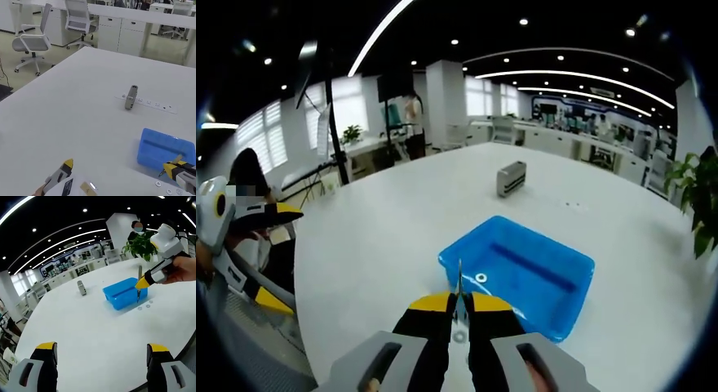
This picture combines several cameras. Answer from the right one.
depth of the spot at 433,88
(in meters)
3.460 meters.
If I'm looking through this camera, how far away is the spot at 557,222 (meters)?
0.321 meters.
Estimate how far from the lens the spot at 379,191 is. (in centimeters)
49.9 centimeters.
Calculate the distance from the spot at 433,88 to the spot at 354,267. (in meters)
4.454 meters.
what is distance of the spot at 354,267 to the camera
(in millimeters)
242 millimeters.
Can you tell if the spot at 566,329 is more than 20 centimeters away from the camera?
No.
